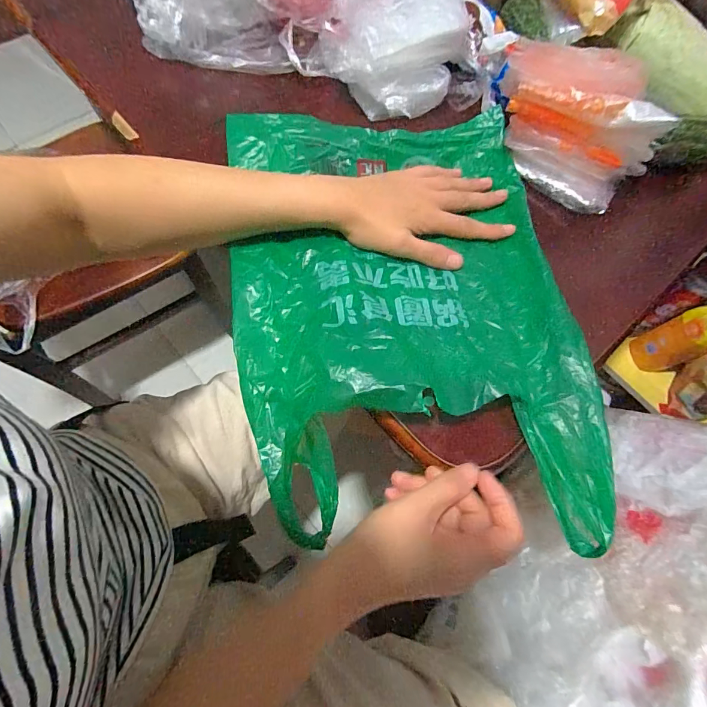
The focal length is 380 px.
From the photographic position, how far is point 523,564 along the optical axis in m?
0.416

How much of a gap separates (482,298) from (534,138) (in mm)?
175

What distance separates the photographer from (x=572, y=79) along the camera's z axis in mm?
336

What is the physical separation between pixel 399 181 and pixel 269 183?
12.3 cm

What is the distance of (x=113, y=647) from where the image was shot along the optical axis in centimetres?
31.3

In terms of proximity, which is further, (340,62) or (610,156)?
(340,62)

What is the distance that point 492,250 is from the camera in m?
0.370

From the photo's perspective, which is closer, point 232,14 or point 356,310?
point 356,310

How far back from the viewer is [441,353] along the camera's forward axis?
0.310 metres

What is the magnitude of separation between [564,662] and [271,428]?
0.338 meters

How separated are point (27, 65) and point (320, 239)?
200.2cm

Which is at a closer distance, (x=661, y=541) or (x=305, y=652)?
(x=305, y=652)

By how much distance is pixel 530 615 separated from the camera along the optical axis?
0.383 metres

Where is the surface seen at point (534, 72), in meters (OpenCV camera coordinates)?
(0.167, -0.259, 0.355)

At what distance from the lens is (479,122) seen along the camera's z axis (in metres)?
0.408

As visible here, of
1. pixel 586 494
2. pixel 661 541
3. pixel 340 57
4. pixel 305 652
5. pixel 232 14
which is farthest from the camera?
pixel 232 14

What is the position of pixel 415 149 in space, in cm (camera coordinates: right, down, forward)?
(6.5, -21.3, 40.2)

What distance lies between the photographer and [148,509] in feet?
1.259

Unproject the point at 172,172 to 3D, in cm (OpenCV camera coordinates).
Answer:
(-14.8, -14.8, 31.3)

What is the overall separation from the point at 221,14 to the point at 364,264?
0.371 m

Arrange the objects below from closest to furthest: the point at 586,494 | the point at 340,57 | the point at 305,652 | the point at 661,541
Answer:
1. the point at 586,494
2. the point at 305,652
3. the point at 661,541
4. the point at 340,57

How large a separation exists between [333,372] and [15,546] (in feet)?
0.668

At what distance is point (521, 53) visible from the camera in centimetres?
37.0
